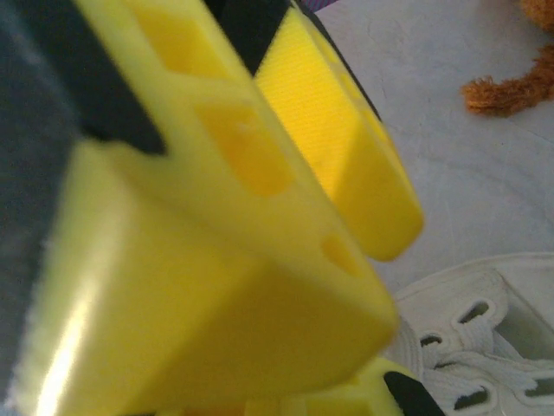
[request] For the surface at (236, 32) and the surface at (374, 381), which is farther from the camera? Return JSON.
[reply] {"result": "surface at (236, 32)"}
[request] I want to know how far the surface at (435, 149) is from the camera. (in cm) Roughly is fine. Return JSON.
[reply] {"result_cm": 27}
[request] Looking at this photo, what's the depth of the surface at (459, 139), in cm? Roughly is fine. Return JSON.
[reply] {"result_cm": 27}
